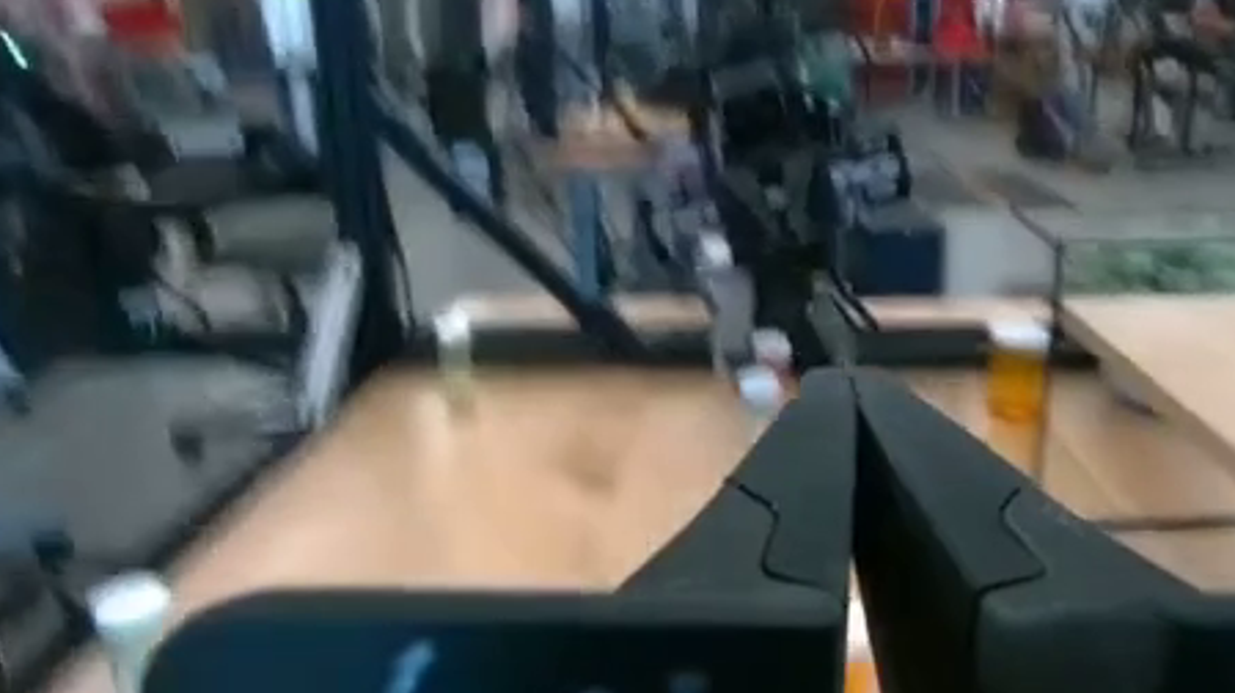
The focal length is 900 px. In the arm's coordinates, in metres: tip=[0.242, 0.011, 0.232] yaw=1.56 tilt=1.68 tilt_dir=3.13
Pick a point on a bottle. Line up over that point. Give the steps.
Bottle: pixel (130, 603)
Going straight down, the gripper lands: below the picture
Error right in the picture ≈ -0.269 m
Error up in the picture ≈ 0.222 m
Picture right, in the arm's axes = (cos(yaw), sin(yaw)) = (cos(1.56), sin(1.56)) = (0.011, 1.000)
Picture up, in the arm's axes = (-sin(yaw), cos(yaw)) = (-1.000, 0.011)
Move = error right × picture right + error up × picture up = -0.269 × (0.011, 1.000) + 0.222 × (-1.000, 0.011) = (-0.225, -0.267) m
New position = tip + move = (0.242, 0.011) + (-0.225, -0.267) = (0.017, -0.256) m
Length of the move = √((-0.225)² + (-0.267)²) = 0.349 m
Already lined up (within 0.02 m)? 0.349 ≥ 0.02, so no
